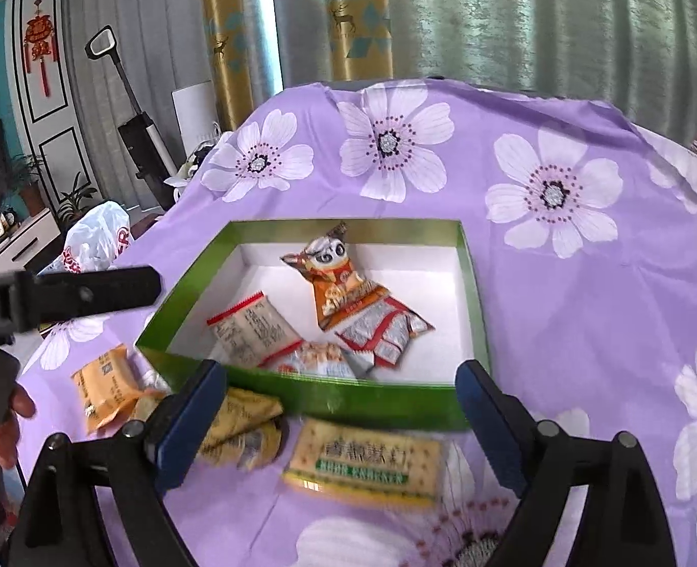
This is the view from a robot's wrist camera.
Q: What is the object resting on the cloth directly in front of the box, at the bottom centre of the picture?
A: A yellow packet of crackers
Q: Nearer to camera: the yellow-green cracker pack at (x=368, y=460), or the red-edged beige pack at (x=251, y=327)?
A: The yellow-green cracker pack.
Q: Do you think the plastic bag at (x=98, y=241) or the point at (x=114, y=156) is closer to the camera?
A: The plastic bag at (x=98, y=241).
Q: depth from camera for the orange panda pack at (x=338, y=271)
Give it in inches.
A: 11.8 in.
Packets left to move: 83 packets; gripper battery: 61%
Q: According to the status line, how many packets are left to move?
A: There are 83 packets left to move.
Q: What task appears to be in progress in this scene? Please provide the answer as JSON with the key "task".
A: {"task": "sorting packaged snacks into or out of an open box"}
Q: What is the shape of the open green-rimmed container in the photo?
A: Roughly rectangular
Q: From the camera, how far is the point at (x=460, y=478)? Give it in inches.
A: 7.1 in.
